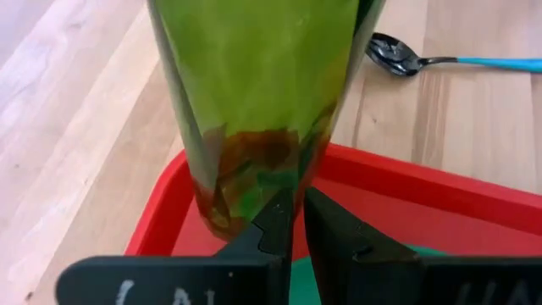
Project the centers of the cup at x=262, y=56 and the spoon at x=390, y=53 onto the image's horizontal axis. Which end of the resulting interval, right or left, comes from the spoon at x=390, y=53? Right
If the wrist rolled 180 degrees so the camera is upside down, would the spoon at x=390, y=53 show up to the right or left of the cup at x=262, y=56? Left
